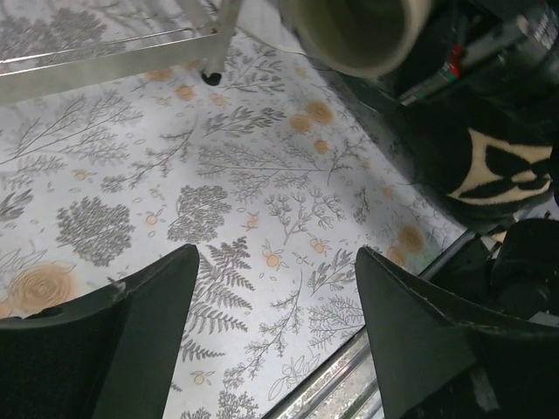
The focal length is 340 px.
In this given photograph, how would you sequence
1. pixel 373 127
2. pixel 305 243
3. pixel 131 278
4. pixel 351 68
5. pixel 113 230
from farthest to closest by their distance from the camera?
pixel 373 127 > pixel 305 243 > pixel 113 230 > pixel 351 68 > pixel 131 278

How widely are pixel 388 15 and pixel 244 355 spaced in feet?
0.897

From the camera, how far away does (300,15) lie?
0.177 meters

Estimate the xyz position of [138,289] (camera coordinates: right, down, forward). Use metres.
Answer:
(-0.041, 0.021, 0.096)

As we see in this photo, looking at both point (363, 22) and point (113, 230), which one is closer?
point (363, 22)

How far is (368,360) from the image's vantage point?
1.123ft

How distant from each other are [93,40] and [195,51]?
121mm

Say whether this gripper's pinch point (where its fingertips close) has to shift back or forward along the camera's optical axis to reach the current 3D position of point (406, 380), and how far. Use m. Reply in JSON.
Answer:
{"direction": "back", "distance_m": 0.057}

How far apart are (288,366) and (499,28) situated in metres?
0.290

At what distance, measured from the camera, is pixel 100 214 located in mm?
294

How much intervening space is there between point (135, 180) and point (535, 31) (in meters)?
0.316

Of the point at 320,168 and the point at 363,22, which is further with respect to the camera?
the point at 320,168

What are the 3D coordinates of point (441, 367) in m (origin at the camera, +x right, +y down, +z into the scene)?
(0.034, 0.033, 0.072)

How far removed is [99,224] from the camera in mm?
290

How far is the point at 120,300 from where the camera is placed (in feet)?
0.286

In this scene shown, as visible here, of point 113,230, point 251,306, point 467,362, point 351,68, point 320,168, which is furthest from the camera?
point 320,168

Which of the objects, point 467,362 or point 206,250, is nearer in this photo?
point 467,362

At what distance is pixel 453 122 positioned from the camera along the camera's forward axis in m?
0.378

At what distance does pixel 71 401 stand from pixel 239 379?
9.62 inches

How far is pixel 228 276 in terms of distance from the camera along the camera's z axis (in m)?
0.319

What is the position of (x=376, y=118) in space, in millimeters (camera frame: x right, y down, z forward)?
(139, -140, 494)

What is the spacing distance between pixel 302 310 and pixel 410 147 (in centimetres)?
26.9

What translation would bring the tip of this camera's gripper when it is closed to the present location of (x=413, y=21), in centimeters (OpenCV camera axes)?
(6.3, -10.5, 0.1)

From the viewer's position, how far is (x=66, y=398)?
0.065 meters

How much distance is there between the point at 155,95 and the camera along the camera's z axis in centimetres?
36.1

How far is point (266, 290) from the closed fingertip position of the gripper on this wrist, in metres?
0.187

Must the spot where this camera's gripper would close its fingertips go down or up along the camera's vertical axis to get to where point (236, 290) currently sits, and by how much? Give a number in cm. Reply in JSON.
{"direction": "down", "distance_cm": 5.2}
